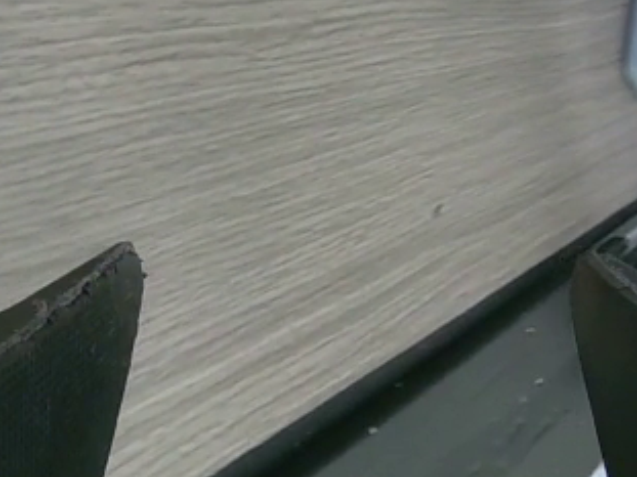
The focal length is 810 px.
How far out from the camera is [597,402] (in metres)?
0.135

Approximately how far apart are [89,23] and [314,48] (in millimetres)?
86

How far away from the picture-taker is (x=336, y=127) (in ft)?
0.922

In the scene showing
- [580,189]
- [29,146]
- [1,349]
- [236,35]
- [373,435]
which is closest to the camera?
[1,349]

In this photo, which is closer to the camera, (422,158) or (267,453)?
(267,453)

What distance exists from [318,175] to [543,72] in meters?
0.182

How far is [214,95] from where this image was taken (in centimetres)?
23.9

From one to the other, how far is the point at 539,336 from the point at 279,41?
0.213 meters

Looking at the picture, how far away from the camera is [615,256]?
18.12 inches

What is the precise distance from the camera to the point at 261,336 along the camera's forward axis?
25.6 cm

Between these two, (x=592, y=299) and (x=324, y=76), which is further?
(x=324, y=76)

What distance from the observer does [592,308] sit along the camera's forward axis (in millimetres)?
135

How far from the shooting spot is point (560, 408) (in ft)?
1.336

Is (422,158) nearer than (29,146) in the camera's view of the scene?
No

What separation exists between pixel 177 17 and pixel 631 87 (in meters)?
0.357

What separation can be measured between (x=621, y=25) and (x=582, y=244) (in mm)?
148

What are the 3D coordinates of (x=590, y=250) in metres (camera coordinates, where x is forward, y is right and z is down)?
(0.448, 0.155, 0.007)

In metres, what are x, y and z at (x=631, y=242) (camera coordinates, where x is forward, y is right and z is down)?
(0.480, 0.192, 0.003)

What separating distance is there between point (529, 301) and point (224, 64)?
0.709ft

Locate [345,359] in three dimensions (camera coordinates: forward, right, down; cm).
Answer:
(28.6, 1.0, 4.2)

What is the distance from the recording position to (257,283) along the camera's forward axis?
0.254 m

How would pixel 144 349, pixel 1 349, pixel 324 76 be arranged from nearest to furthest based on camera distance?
pixel 1 349 → pixel 144 349 → pixel 324 76

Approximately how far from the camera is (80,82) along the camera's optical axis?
0.679ft
